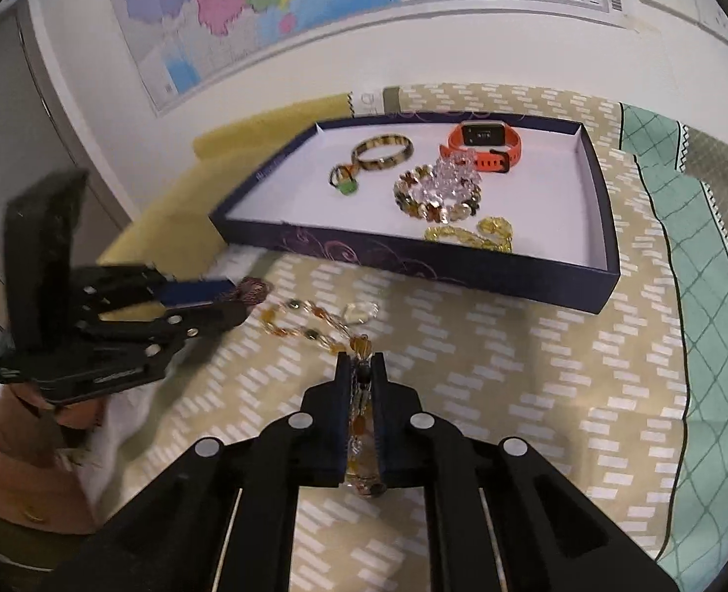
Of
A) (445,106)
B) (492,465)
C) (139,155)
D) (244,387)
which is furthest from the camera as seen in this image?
(139,155)

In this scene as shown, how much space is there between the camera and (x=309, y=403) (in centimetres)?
9.0

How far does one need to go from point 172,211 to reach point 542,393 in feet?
1.567

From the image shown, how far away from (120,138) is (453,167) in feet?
3.822

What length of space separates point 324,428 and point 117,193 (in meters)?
1.564

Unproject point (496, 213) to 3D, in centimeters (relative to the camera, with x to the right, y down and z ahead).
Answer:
(8.9, -5.5, 18.4)

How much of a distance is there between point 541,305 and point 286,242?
6.60 inches

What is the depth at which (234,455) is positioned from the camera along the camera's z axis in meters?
0.068

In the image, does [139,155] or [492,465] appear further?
[139,155]

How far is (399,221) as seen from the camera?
0.672 ft

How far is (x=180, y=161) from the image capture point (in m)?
0.666

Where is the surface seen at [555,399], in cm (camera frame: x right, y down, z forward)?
(8.3, 4.5, 10.7)

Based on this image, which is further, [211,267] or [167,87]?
[167,87]

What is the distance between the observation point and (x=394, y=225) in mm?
204

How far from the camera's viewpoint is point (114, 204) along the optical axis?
1.022 meters

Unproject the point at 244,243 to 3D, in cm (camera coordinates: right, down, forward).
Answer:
(-10.1, -4.5, 24.2)

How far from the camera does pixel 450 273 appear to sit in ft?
0.508

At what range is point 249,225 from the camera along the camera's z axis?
0.214 metres

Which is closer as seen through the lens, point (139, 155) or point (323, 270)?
point (323, 270)

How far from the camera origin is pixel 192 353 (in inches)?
7.18

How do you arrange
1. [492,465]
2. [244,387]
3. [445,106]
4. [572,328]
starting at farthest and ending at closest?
[445,106], [244,387], [572,328], [492,465]

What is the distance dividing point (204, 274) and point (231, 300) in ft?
0.268

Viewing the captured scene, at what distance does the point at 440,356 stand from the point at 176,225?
1.177 feet
